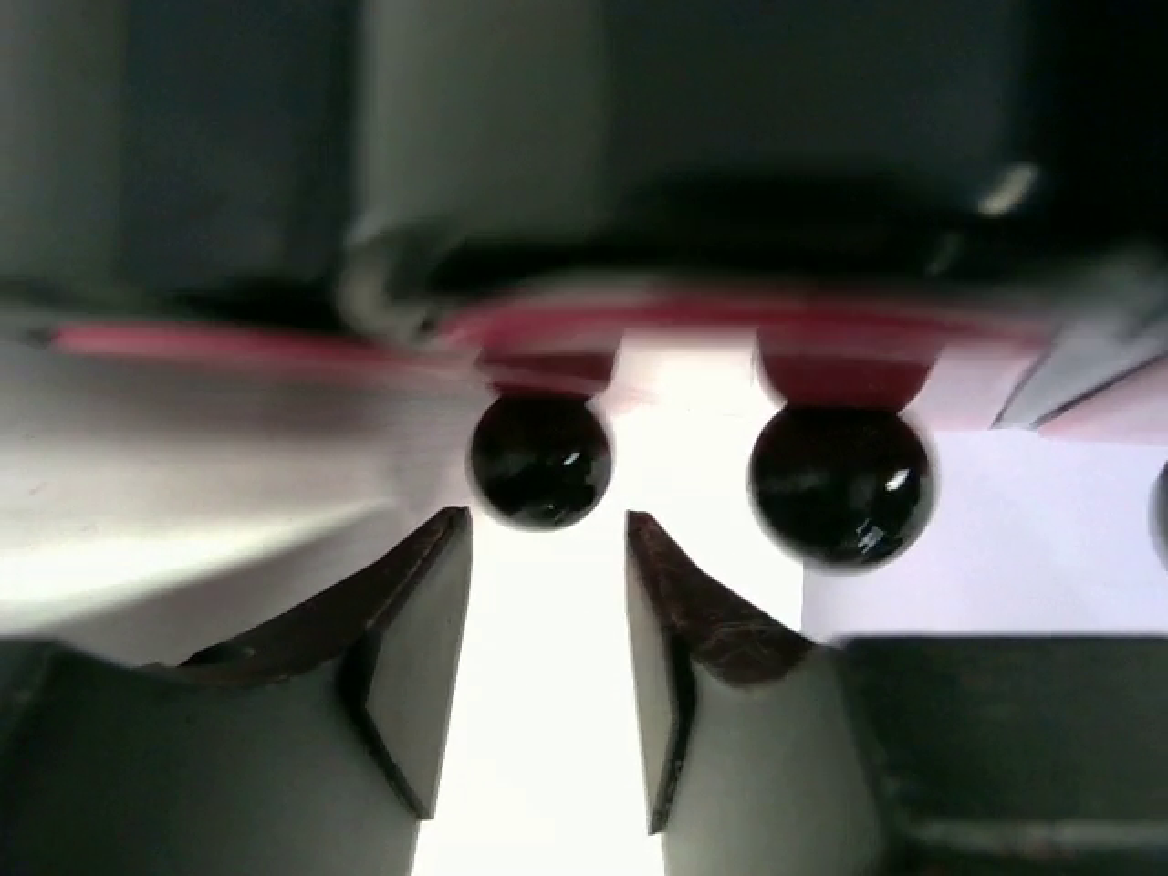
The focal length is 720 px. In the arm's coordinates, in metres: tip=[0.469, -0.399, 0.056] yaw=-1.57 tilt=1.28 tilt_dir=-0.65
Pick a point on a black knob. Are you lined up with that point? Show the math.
Black knob: pixel (541, 460)
Where the gripper would land if lowered vertically: (544, 525)
Gap right in the image ≈ -0.012 m
Gap up in the image ≈ 0.014 m
Image right, in the arm's axes = (cos(yaw), sin(yaw)) = (cos(-1.57), sin(-1.57)) = (0.001, -1.000)
Image up, in the arm's axes = (-sin(yaw), cos(yaw)) = (1.000, 0.001)
Move = gap right × image right + gap up × image up = -0.012 × (0.001, -1.000) + 0.014 × (1.000, 0.001) = (0.014, 0.012) m
Target = tip + move = (0.469, -0.399) + (0.014, 0.012) = (0.483, -0.387) m
Distance to move = √(0.014² + 0.012²) = 0.018 m
Lined up (within 0.02 m)? 0.018 < 0.02, so yes
